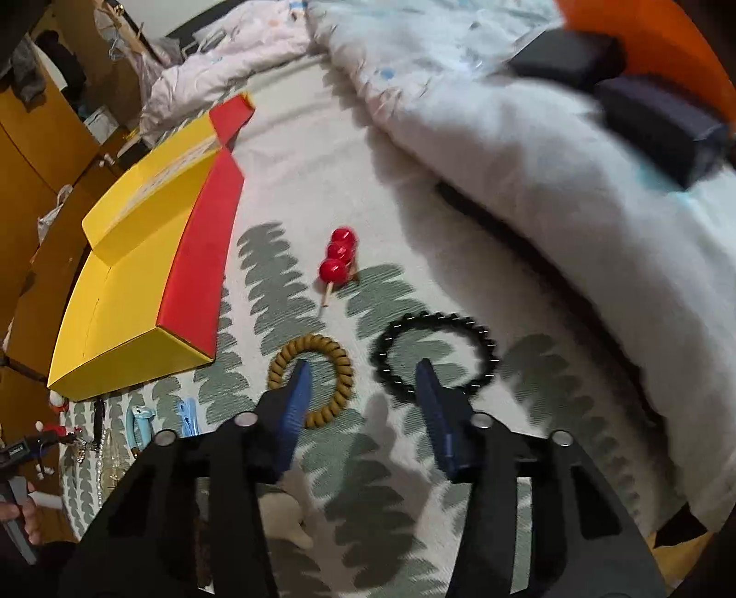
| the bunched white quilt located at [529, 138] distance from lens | 11.7 cm. |
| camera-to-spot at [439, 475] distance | 12.6 cm. |
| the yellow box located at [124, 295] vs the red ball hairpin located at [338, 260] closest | The red ball hairpin. |
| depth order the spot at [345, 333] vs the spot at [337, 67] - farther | The spot at [337, 67]. |
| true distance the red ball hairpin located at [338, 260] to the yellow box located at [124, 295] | 31.8 cm. |
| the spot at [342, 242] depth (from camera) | 20.1 cm. |
